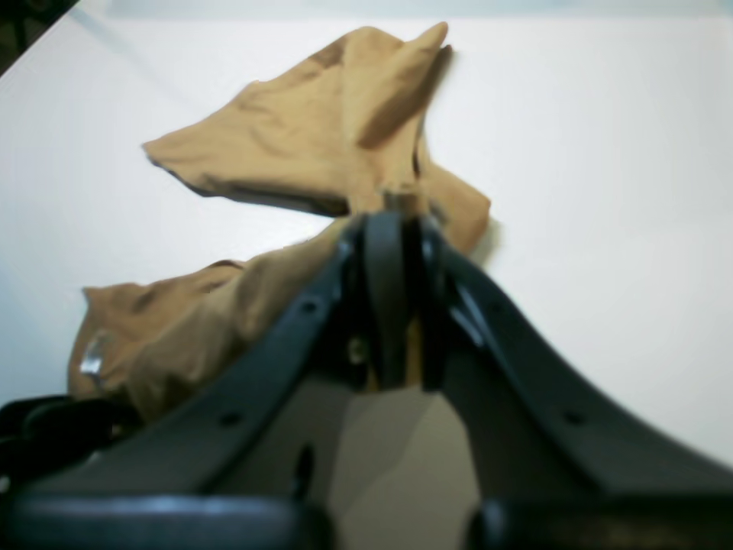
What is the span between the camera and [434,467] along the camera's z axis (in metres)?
0.24

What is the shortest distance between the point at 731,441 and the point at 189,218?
0.42 meters

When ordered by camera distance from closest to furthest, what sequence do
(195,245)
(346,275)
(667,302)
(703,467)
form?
1. (703,467)
2. (346,275)
3. (667,302)
4. (195,245)

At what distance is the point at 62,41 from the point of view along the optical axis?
0.59m

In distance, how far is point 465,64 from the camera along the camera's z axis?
0.43 m

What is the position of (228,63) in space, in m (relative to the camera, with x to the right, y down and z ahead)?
(-0.156, -0.242, 0.496)

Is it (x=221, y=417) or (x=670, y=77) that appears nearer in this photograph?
(x=221, y=417)

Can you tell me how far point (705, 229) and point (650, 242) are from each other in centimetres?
4.3

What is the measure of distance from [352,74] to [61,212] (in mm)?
302

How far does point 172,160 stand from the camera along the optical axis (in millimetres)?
417

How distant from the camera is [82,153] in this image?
1.490 ft

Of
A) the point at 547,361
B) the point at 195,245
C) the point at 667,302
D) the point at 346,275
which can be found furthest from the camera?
the point at 195,245

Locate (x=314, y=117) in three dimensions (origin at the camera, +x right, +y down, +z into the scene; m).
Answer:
(-0.050, -0.153, 0.415)

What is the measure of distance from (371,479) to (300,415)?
196 millimetres

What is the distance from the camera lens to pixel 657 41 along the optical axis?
0.41 metres

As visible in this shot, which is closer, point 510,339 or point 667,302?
point 510,339

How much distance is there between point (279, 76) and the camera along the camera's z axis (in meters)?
0.47

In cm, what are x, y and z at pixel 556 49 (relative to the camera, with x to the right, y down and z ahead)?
(20.0, -23.7, 42.2)

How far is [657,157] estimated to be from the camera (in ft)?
1.06

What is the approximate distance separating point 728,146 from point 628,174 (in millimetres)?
94

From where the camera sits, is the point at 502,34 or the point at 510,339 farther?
the point at 502,34

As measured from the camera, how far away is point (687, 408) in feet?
0.74

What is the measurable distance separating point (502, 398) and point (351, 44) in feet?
1.50
